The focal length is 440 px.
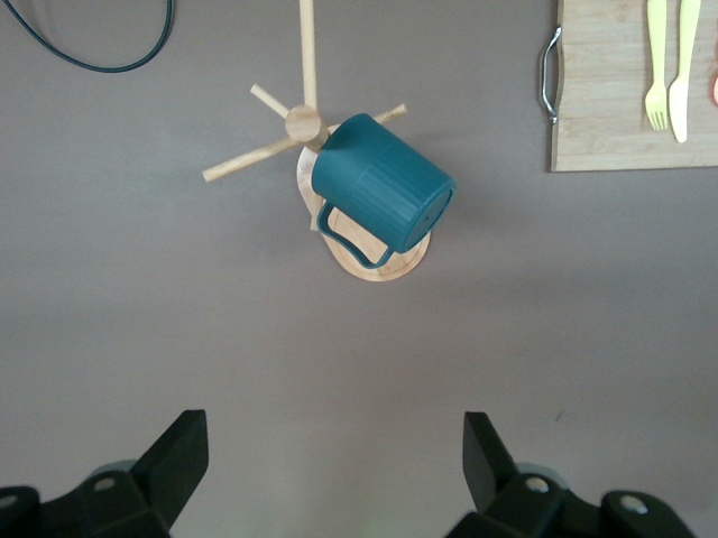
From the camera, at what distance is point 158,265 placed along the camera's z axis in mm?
606

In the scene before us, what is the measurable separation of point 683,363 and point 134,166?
827mm

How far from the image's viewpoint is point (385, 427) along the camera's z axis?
65.3 cm

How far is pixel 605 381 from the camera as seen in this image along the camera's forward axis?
25.11 inches

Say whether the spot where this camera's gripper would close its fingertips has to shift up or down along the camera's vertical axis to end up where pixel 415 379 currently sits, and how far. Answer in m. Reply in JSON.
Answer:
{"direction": "down", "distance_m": 0.093}

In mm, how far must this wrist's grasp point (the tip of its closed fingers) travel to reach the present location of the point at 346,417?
509

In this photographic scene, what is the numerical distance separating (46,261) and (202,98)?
1.046 ft

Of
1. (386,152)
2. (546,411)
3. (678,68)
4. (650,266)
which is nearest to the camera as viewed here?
(386,152)

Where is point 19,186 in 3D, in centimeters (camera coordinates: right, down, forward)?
(-46.5, -11.8, 58.4)

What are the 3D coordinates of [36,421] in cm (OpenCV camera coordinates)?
(-49.2, 22.4, 65.0)

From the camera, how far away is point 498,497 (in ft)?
0.342

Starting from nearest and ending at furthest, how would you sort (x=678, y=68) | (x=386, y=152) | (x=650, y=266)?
1. (x=386, y=152)
2. (x=678, y=68)
3. (x=650, y=266)

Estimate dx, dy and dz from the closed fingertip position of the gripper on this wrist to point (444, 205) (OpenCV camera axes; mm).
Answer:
(81, -121, 208)

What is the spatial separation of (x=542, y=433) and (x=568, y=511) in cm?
62.7

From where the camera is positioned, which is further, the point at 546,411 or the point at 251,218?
the point at 546,411

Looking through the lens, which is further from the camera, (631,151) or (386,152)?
(631,151)

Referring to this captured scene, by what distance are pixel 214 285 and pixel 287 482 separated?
1.073 ft

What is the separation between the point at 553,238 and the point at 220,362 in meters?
0.505

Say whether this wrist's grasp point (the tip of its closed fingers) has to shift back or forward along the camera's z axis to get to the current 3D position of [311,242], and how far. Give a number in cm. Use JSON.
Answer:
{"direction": "forward", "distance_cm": 43.5}

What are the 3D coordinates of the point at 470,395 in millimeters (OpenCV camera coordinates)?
(160, 180, 642)

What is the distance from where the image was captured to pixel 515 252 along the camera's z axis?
601 millimetres

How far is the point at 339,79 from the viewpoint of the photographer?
0.560 m

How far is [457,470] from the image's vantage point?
26.24 inches

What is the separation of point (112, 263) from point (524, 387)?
2.025 feet

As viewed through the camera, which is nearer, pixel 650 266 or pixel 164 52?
pixel 164 52

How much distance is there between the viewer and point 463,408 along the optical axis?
2.121 feet

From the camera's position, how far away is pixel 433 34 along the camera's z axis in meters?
0.549
